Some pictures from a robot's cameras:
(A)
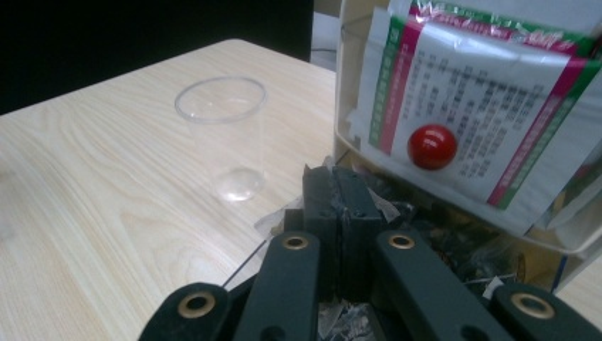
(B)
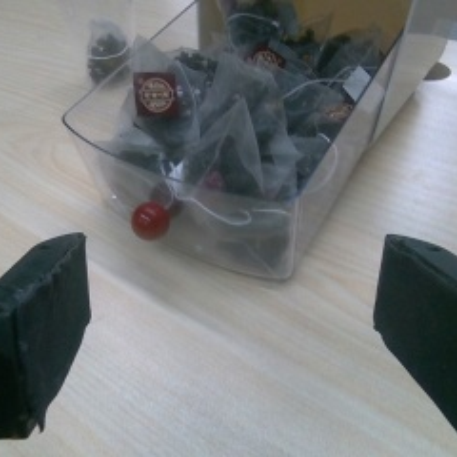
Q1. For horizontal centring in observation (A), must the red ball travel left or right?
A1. left

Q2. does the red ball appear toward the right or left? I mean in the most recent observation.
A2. left

